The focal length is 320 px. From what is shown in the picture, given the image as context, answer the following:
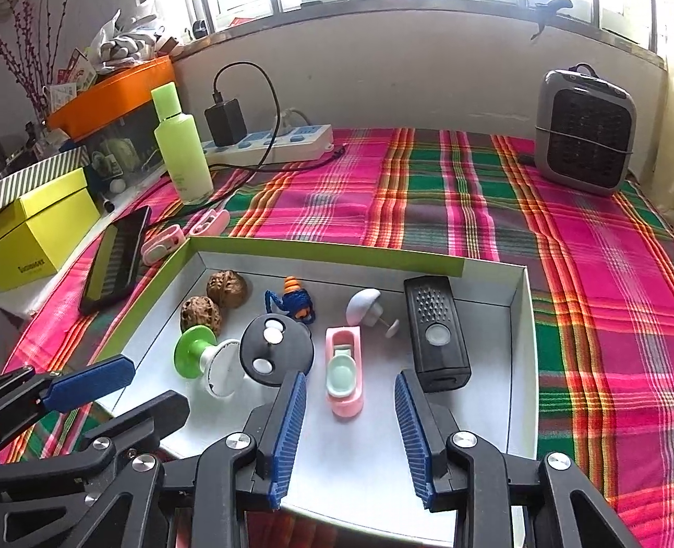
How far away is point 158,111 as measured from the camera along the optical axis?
291 mm

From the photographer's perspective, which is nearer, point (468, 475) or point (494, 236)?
point (468, 475)

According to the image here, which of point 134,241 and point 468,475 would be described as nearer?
point 468,475

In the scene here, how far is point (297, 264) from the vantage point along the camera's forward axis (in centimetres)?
22.0

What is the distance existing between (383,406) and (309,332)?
61mm

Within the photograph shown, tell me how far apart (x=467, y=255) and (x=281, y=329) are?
0.483ft

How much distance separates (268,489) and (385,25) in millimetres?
577

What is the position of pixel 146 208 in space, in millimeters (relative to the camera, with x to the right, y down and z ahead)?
(-242, -87, 353)

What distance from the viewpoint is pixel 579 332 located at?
160 mm

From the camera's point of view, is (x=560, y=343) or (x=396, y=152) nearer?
(x=560, y=343)

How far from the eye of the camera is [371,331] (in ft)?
0.618

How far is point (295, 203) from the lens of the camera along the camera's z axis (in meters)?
0.313

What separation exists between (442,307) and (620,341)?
135mm

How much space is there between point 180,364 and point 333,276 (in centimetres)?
11.3

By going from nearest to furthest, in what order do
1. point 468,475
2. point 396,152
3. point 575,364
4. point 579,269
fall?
point 468,475 → point 575,364 → point 579,269 → point 396,152

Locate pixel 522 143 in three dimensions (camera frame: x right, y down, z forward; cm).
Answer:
(26.5, -19.5, 38.2)

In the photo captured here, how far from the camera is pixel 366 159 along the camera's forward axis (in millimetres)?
376

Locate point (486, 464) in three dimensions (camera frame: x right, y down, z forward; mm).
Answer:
(37, 46, 62)

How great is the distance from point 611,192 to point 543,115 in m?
0.119

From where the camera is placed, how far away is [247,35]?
0.457 meters

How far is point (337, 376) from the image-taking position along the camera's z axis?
0.480 feet

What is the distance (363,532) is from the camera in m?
0.107

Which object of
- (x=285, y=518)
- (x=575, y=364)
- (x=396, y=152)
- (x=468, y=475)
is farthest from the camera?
(x=396, y=152)
